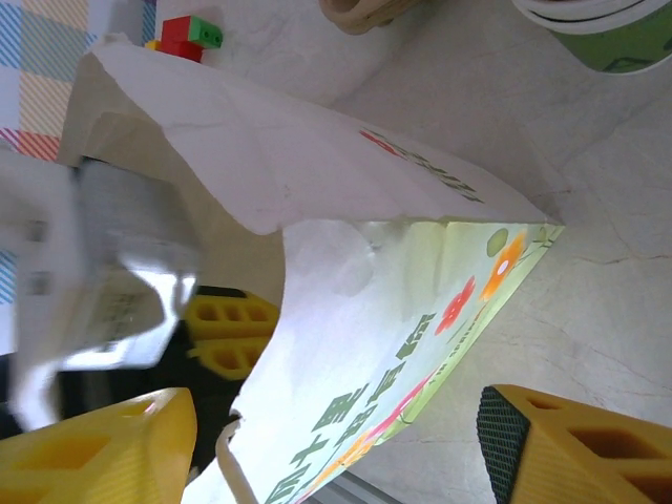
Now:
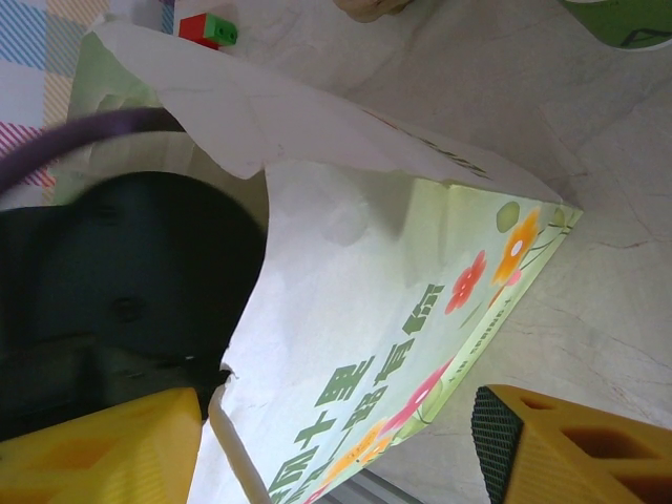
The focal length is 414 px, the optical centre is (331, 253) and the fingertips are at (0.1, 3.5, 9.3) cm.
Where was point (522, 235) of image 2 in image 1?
[508, 256]
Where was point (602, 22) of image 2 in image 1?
[587, 49]
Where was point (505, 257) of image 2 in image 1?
[492, 277]
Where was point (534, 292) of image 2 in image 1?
[520, 304]
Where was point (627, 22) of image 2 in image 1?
[611, 51]
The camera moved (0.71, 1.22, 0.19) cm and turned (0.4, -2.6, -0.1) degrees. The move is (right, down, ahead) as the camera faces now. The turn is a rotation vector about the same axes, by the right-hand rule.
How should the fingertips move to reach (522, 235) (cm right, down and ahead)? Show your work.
Same point in image 1: (508, 256)
Lens distortion: small
Without the rotation = (508, 256) rotated by (-0.4, 2.6, 0.1) degrees = (531, 259)
Disparity in y = 259 - 235 = 24 px
Pixels from centre = 259 - 253 = 6 px
Depth = (focal length × move down - pixels from centre × move ahead) / disparity = (414 × 1.22 - 6 × 0.19) / 24 = (505.08 - 1.14) / 24 = 503.94 / 24 = 21.0 cm
Right of the camera = (x - centre x) × depth / focal length = (522 - 331) × 21.0 / 414 = 9.7 cm
Down from the camera = (y - centre y) × depth / focal length = (235 - 253) × 21.0 / 414 = -0.9 cm
From the fingertips = (right, down, depth) - fingertips = (9.7, -0.9, 21.0) - (0.1, 3.5, 9.3) = (9.6, -4.4, 11.7) cm
Would closing now pinch that exact spot? no
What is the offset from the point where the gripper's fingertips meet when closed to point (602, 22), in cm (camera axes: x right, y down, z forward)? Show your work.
Same point in image 1: (587, 49)
Lens distortion: small
Without the rotation = (587, 49) rotated by (-0.4, 2.6, 0.1) degrees = (613, 47)
Disparity in y = 47 - 22 = 25 px
Pixels from centre = 47 - 253 = -206 px
Depth = (focal length × move down - pixels from centre × move ahead) / disparity = (414 × 1.22 - (-206) × 0.19) / 25 = (505.08 - (-39.14)) / 25 = 544.22 / 25 = 21.8 cm
Right of the camera ≈ 14.5 cm
Down from the camera ≈ -12.3 cm
From the fingertips = (right, down, depth) - fingertips = (14.5, -12.3, 21.8) - (0.1, 3.5, 9.3) = (14.4, -15.8, 12.5) cm
Would closing now pinch that exact spot? no
